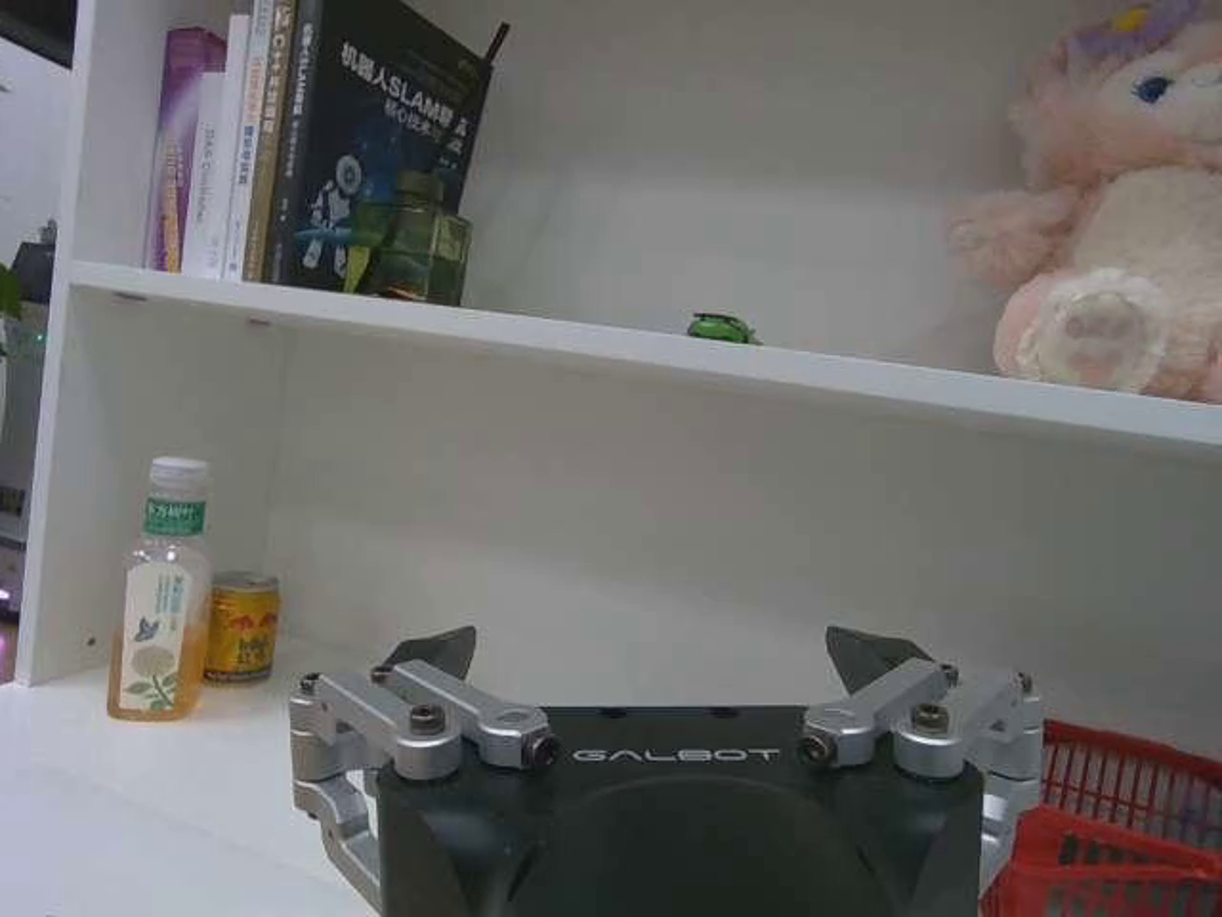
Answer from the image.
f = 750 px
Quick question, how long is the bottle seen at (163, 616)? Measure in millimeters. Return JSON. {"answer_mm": 204}
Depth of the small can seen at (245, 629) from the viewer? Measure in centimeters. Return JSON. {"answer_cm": 65.3}
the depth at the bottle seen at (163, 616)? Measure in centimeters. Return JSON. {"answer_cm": 57.0}
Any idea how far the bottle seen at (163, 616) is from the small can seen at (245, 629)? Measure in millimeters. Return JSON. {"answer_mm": 90}
